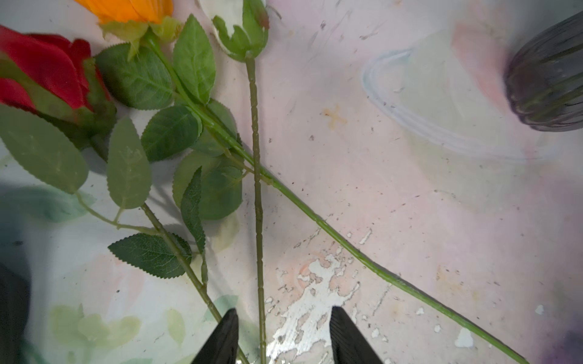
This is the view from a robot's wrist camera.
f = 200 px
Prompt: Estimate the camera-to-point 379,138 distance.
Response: Roughly 0.195m.

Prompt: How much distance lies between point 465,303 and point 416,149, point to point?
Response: That's roughly 0.147m.

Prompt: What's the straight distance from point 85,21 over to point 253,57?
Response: ~0.127m

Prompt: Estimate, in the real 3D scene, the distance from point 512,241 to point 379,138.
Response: It's about 0.179m.

